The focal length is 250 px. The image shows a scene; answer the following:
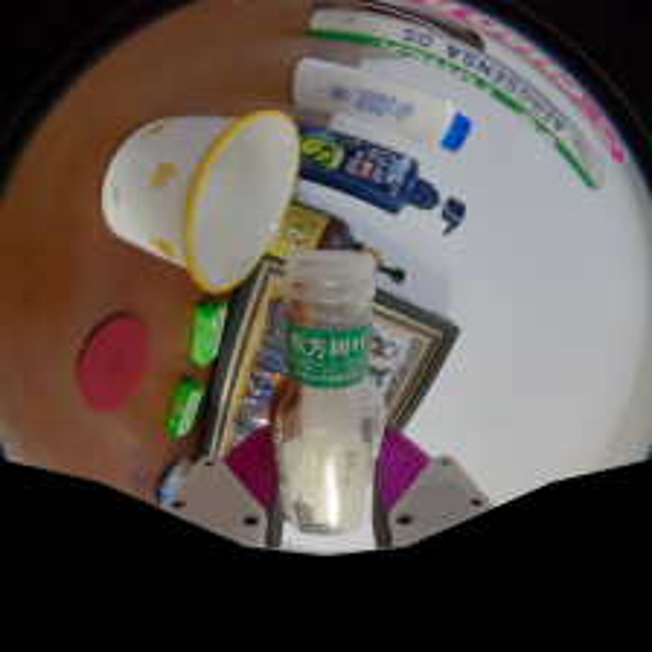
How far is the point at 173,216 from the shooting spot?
7.6 cm

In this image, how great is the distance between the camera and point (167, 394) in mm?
255

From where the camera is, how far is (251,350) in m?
0.382

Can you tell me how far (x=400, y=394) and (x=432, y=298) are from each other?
176 millimetres

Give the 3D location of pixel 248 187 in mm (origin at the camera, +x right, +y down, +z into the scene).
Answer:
(-42, -72, 116)

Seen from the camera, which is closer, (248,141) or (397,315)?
(248,141)

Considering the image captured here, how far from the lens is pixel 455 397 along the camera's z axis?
46.0 centimetres

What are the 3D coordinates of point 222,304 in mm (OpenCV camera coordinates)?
(-130, -25, 297)

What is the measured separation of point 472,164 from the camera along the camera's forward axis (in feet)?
1.133

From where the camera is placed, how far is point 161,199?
75 mm

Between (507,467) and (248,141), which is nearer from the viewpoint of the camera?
(248,141)

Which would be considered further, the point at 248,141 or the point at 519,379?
the point at 519,379

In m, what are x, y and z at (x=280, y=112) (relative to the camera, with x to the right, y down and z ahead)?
(-0.053, -0.241, 0.206)

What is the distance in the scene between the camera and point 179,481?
295 mm

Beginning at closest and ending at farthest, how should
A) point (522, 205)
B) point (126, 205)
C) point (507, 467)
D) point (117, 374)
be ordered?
point (126, 205)
point (117, 374)
point (522, 205)
point (507, 467)

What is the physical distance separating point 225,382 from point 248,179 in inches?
13.46

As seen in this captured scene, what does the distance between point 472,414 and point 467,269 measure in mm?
313

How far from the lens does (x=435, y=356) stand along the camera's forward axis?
382 millimetres

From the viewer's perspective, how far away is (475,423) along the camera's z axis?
471mm

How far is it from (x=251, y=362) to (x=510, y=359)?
0.509 m

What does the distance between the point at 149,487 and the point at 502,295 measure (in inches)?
27.11

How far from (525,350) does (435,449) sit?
30.2 cm

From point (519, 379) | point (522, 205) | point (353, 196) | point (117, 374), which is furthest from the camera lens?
point (519, 379)
